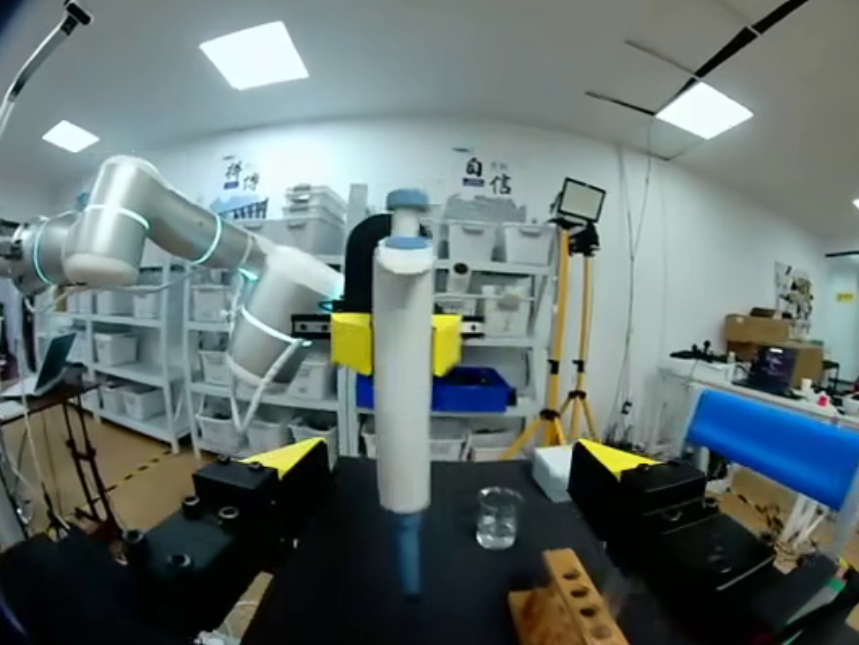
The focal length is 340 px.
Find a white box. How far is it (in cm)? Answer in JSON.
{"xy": [527, 243], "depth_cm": 188.5}
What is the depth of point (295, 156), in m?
2.272
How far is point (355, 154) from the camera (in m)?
2.308
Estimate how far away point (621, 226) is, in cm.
247.0
